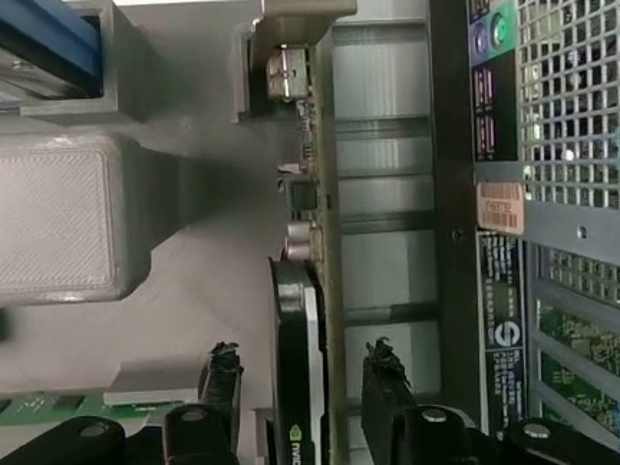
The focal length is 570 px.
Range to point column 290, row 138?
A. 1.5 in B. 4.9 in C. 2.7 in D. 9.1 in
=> D.
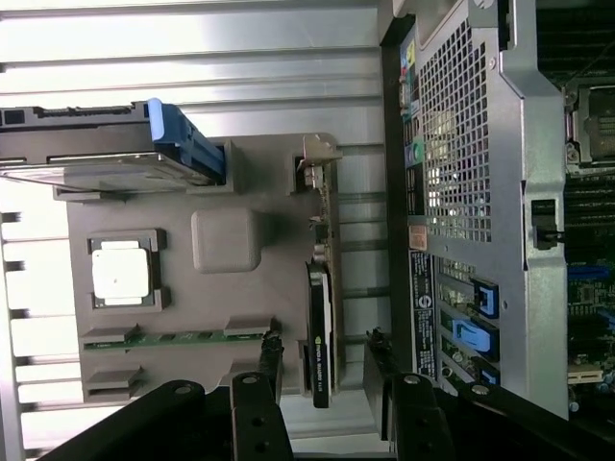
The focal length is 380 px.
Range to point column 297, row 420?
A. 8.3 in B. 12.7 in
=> B.
